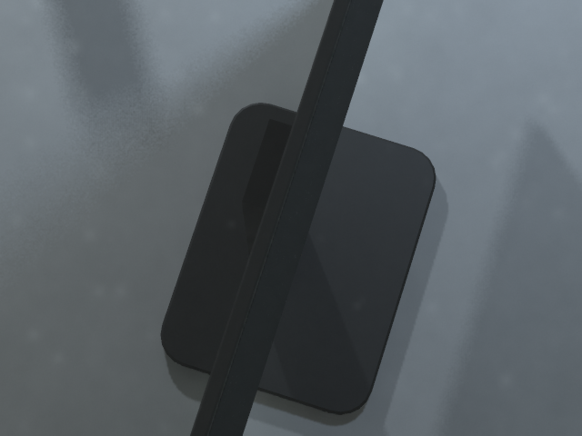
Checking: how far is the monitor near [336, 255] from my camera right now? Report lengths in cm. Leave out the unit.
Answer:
119.6
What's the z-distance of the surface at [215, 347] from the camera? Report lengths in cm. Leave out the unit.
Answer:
118.1
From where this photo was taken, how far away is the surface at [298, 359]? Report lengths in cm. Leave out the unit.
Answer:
117.9
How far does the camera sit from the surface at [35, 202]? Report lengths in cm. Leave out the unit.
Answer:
121.4
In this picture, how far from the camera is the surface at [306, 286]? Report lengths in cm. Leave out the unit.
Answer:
119.1
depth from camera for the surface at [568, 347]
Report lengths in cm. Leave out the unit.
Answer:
119.2
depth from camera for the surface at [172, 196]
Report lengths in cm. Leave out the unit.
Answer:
121.5
